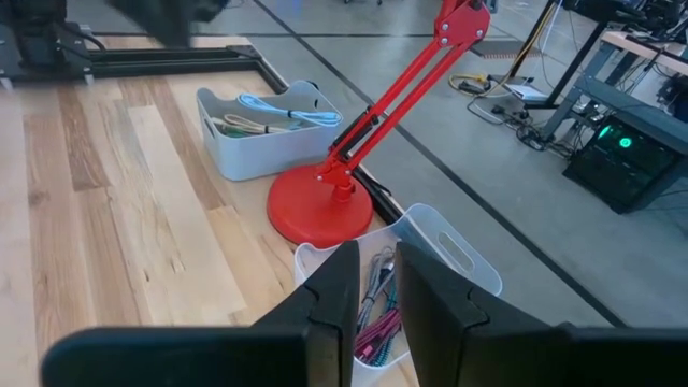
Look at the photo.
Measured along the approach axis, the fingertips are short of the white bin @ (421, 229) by 31.1 centimetres.
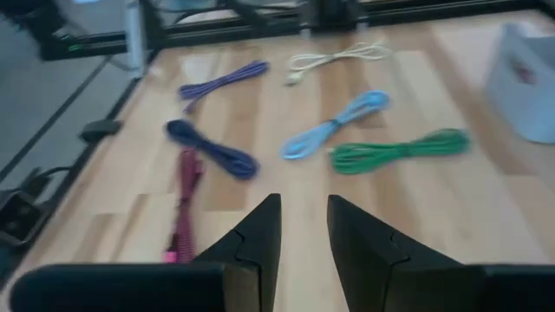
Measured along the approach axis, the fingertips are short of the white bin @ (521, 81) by 22.2 centimetres.
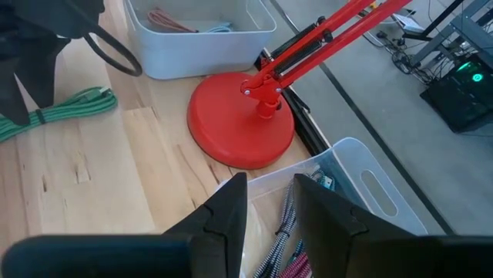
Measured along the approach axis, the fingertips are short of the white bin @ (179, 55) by 24.1 centimetres.
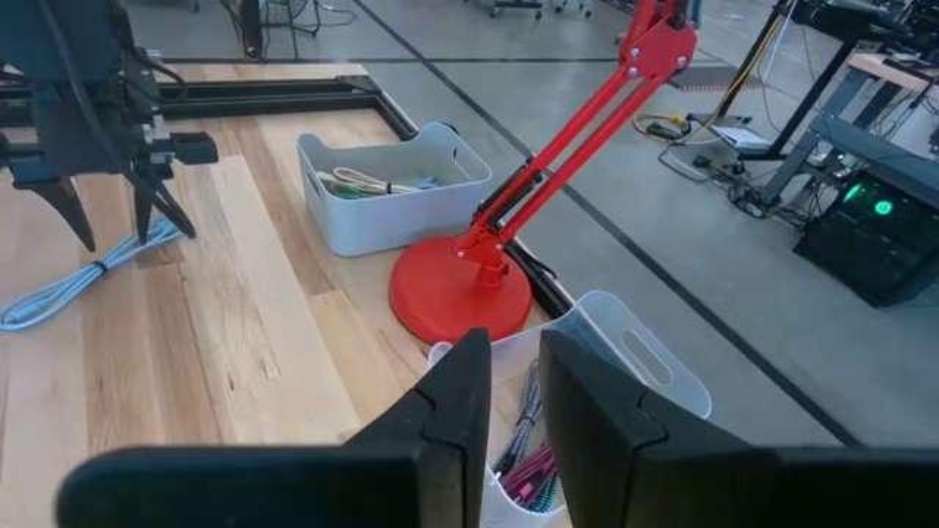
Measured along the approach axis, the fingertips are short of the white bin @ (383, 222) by 39.2 centimetres.
